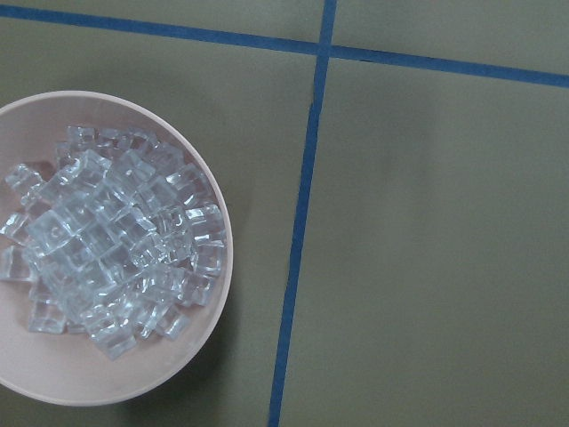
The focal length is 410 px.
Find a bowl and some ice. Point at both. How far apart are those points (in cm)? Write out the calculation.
Bowl: pixel (62, 369), depth ≈ 29.9 cm
Ice: pixel (48, 319), depth ≈ 31.6 cm
Offset across the image ≈ 3.8 cm
Depth offset = 31.6 - 29.9 = 1.7 cm
Total distance = √(offset across the image² + depth offset²) = √(3.8² + 1.7²) = 4.2 cm
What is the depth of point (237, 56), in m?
0.35
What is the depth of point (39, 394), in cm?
26.7
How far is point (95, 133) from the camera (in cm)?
30.4
